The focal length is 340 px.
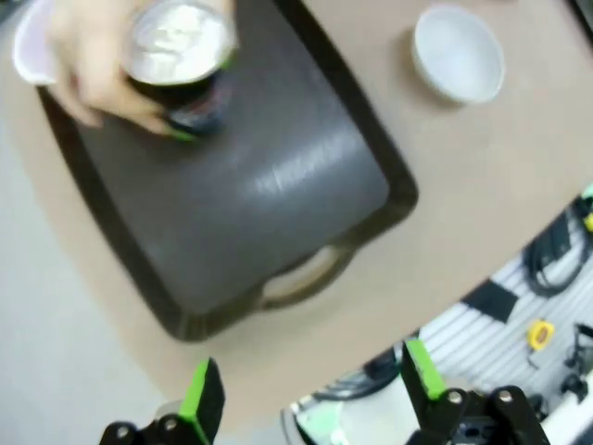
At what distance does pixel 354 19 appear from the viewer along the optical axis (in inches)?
12.19

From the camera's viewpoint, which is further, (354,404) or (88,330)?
(354,404)

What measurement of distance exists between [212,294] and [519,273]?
0.555 m

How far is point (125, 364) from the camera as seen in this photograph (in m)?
0.318

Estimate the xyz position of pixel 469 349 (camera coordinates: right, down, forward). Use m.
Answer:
(0.350, 0.231, 0.561)

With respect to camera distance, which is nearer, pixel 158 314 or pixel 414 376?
pixel 414 376

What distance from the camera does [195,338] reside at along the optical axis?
30.8cm

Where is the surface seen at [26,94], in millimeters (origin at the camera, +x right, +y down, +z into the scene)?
(-290, -150, 268)

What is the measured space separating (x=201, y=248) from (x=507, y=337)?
61.1cm

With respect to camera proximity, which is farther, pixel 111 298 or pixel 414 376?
pixel 111 298

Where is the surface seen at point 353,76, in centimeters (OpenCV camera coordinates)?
(6.2, -14.6, 29.5)

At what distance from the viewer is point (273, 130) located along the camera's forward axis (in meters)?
0.307

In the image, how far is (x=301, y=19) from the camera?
0.291 metres

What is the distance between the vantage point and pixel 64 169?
0.287 m

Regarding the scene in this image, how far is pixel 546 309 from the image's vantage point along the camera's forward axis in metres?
0.547

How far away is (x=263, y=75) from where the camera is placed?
0.979 ft

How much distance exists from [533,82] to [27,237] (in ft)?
2.098

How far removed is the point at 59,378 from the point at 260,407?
0.251 m

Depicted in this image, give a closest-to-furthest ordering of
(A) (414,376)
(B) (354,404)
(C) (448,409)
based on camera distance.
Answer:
(C) (448,409) → (A) (414,376) → (B) (354,404)

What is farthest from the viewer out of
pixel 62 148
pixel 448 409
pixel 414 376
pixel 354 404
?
pixel 354 404

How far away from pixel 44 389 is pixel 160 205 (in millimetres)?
303

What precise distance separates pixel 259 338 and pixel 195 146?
0.668 ft

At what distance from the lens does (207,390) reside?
10.4 centimetres
